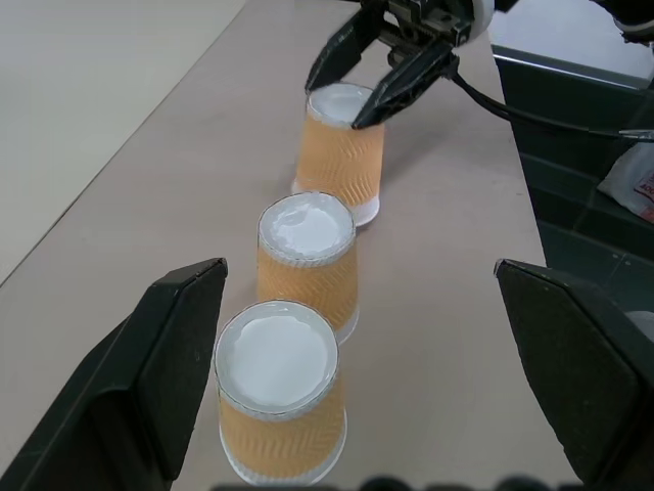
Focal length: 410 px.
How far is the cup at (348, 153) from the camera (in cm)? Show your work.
Actual size ≈ 5.9 cm
Endpoints: (302, 146), (381, 159)
Size in the image = √((381 − 302)² + (159 − 146)²) = 80 px
Distance from the camera = focal length × actual size ÷ size in the image = 410 × 5.9 ÷ 80 = 30.2 cm
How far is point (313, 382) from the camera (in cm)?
17.3
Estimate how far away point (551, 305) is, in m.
0.080
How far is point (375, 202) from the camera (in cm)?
32.8
